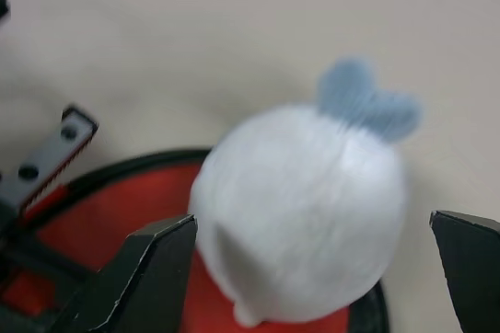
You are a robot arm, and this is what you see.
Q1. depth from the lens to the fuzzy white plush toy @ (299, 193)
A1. Approx. 100 mm

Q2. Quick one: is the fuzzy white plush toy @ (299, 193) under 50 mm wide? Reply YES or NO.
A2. NO

